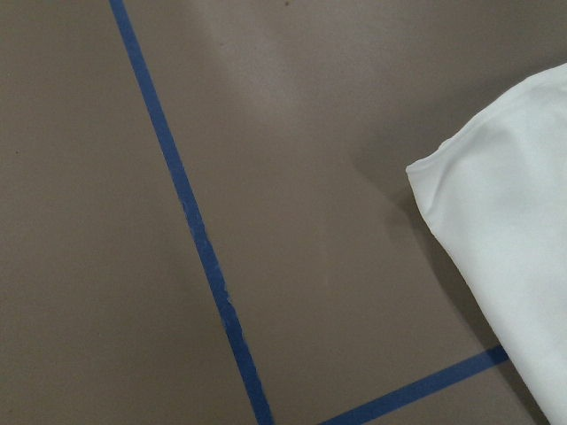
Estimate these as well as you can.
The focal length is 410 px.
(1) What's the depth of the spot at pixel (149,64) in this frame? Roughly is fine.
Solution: 31 centimeters.
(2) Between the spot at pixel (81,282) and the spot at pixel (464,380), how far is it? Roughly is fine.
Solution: 25 centimeters.
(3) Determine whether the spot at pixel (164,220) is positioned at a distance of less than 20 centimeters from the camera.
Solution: Nope.
